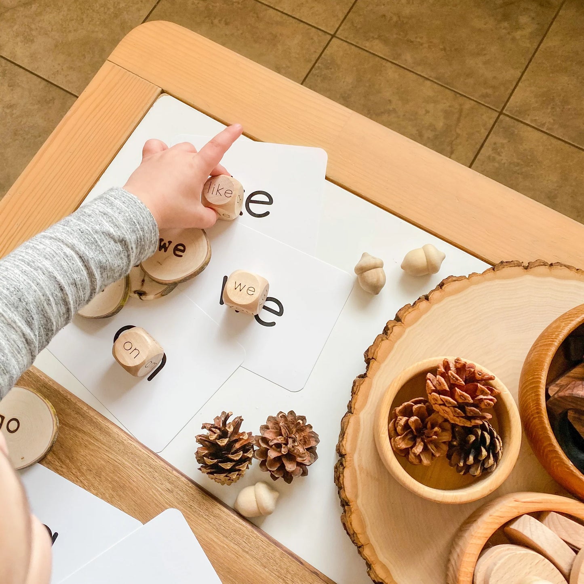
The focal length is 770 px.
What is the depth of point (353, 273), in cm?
54.7
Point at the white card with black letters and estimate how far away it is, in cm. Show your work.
Position in the image: (173, 380)
Endpoints: (48, 349), (237, 367)
Size in the image = sqrt((237 - 48)**2 + (367 - 349)**2) = 190 px
Real size ~ 13.1 cm
Distance from the camera = focal length * real size / size in the image = 770 * 13.1 / 190 = 53.1 cm
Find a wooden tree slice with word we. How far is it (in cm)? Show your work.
Position in the image: (178, 256)
Endpoints: (147, 274), (208, 237)
Size in the image = sqrt((208 - 147)**2 + (274 - 237)**2) = 71 px
Real size ~ 4.9 cm
Distance from the camera = focal length * real size / size in the image = 770 * 4.9 / 71 = 53.1 cm
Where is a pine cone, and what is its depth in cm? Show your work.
Position in the image: (225, 450)
Endpoints: (222, 484), (226, 412)
Size in the image = sqrt((226 - 222)**2 + (484 - 412)**2) = 72 px
Real size ~ 4.7 cm
Distance from the camera = focal length * real size / size in the image = 770 * 4.7 / 72 = 50.3 cm
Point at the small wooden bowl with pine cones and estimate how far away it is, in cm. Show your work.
Position in the image: (448, 430)
Endpoints: (395, 379), (502, 481)
Size in the image = sqrt((502 - 395)**2 + (481 - 379)**2) = 148 px
Real size ~ 8.8 cm
Distance from the camera = focal length * real size / size in the image = 770 * 8.8 / 148 = 45.8 cm
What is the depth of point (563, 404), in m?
0.45
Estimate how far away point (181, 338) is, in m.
0.53
